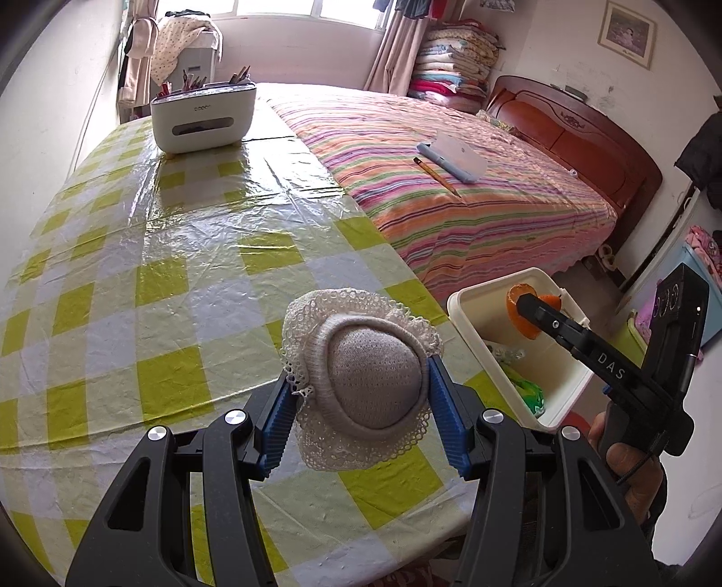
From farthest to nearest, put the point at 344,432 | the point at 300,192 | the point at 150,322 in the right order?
the point at 300,192 > the point at 150,322 > the point at 344,432

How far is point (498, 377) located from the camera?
0.693 feet

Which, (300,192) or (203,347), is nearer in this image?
(203,347)

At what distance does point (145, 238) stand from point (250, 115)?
0.312m

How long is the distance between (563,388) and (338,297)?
352 millimetres

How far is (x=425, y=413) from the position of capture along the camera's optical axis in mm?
110

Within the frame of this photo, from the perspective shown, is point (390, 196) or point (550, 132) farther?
point (550, 132)

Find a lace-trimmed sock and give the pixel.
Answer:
(375,379)

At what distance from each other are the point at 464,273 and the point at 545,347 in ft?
0.845

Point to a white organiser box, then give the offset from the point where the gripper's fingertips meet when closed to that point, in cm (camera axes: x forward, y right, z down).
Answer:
[201, 118], offset (20.9, -27.2, -33.6)

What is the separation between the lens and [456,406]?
8.1 centimetres

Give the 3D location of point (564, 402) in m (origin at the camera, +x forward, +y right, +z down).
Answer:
(0.217, 0.209, 0.110)

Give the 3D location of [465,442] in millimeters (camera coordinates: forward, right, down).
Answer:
(67, 29, 41)

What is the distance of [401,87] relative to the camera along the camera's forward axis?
2.188 metres

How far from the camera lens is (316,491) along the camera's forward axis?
0.135 m

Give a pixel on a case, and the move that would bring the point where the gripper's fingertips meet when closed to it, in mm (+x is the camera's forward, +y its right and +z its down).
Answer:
[451,156], offset (398, 194, -338)

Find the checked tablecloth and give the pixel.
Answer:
(181, 280)

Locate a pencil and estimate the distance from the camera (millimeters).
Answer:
(436,176), 471 millimeters

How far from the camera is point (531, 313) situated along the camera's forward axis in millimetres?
180

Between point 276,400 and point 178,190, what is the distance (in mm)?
371

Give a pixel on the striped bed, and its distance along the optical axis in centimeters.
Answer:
(497,217), 50.4 centimeters

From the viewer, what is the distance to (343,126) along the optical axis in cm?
62.1

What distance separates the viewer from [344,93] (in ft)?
3.364
